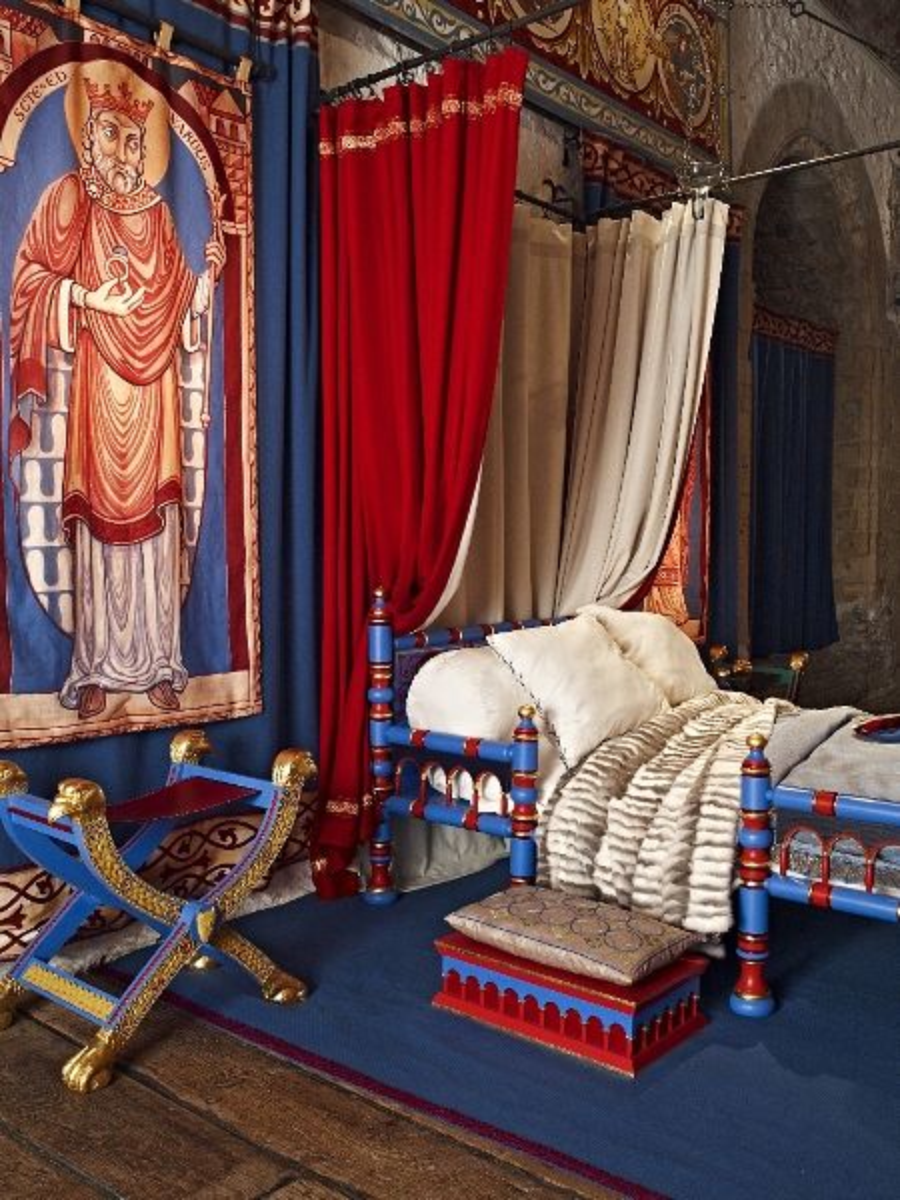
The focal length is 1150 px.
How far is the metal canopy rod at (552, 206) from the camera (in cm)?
470.7
